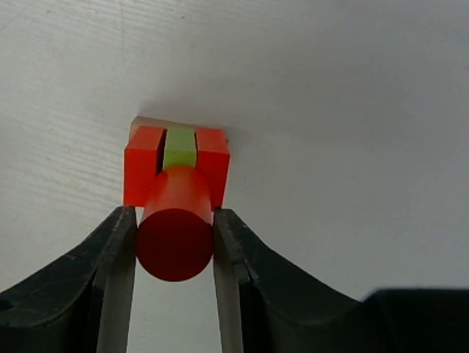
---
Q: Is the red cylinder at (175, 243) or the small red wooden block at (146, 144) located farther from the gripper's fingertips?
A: The small red wooden block.
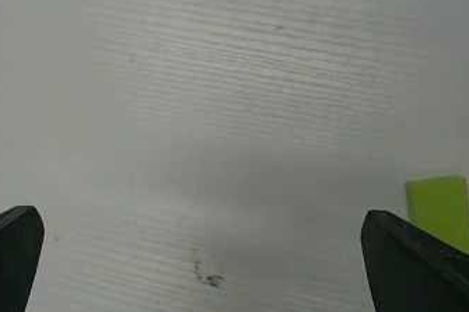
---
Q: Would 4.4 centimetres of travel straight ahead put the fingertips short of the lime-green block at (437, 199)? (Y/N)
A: Y.
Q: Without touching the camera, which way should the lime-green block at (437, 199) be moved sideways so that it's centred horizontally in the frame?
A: Left.
